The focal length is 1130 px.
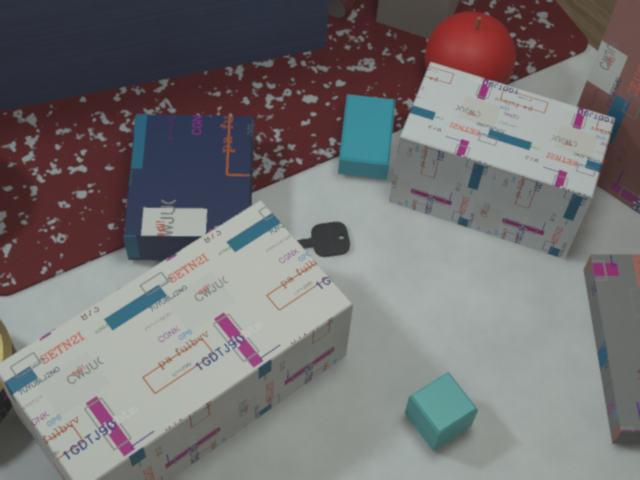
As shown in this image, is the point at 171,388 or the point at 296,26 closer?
the point at 171,388

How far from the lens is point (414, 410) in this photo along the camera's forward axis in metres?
0.629

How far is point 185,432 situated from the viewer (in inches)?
22.96

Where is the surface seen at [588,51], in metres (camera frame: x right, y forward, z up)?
(0.189, 0.793, 0.133)

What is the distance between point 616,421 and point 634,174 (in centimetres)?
16.1

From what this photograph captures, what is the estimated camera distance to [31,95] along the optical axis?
2.423 ft

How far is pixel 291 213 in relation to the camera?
2.344 ft

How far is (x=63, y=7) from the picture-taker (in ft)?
2.230

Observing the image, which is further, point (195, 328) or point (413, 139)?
point (413, 139)

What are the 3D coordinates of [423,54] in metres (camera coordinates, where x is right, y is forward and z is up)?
(0.072, 0.782, 0.129)

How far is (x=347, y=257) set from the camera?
699mm

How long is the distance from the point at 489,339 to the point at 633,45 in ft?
0.621

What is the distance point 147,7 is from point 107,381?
9.79 inches

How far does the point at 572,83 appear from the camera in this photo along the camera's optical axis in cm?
77.8

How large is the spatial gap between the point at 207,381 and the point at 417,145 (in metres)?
0.190

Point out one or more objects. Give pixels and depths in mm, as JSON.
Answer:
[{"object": "block", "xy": [366, 137], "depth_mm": 720}, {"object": "key", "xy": [328, 239], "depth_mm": 702}]

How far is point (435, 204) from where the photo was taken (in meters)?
0.704

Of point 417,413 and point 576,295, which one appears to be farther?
point 576,295
